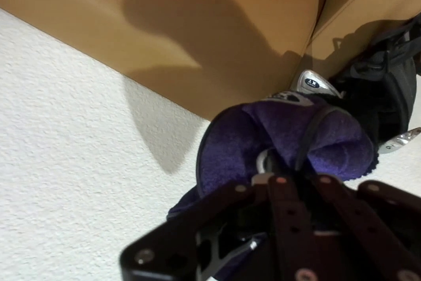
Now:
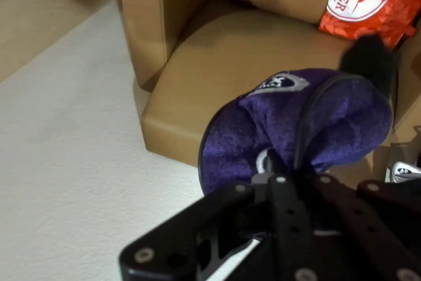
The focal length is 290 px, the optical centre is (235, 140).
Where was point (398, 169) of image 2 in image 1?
[306, 79]
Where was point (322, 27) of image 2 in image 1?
out of view
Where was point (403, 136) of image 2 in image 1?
[318, 50]
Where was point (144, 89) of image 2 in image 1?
out of view
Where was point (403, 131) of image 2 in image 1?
[319, 43]
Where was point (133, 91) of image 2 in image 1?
out of view
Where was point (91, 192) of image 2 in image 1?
out of view
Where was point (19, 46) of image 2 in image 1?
out of view
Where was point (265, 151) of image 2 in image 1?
moved
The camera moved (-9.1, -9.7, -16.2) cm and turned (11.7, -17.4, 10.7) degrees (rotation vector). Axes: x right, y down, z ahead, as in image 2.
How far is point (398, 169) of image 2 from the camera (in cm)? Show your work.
Same point in image 1: (306, 79)
Lens distortion: small
Without the rotation = (306, 79) rotated by (-11.7, 17.4, -10.7) degrees = (397, 113)
Disparity in y = 113 - 169 = -56 px
Pixels from centre = 113 - 140 = -27 px
Depth = (focal length · move down - pixels from centre · move ahead) / disparity = (290 · (-9.7) - (-27) · (-16.2)) / (-56) = (-2813 - 437.4) / (-56) = -3250.4 / (-56) = 58.0 cm
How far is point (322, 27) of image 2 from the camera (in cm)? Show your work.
Same point in image 1: out of view, so can't triangulate
Depth by eye ≈ 76.8 cm
